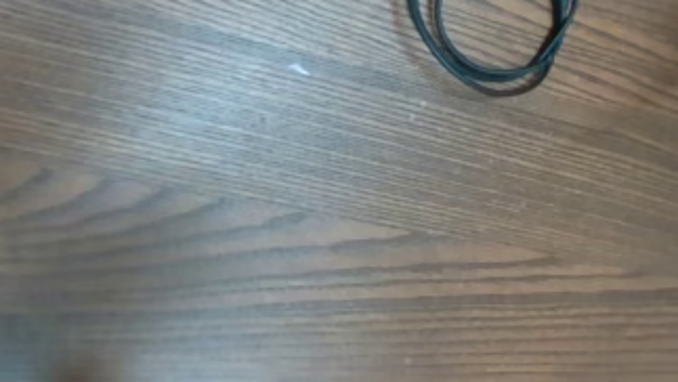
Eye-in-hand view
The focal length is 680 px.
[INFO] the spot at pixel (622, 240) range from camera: 18.7 in
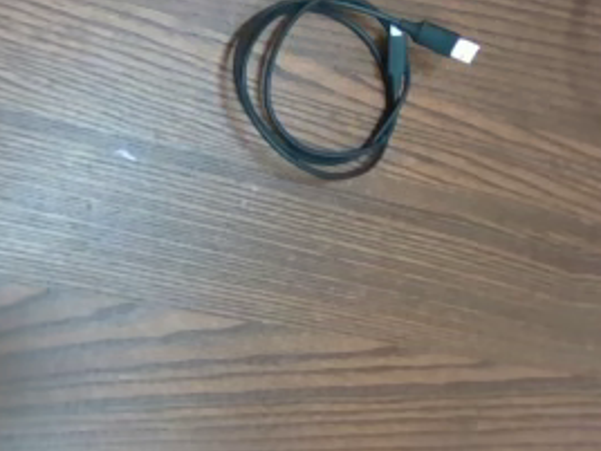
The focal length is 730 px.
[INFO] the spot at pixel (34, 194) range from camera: 14.9 in
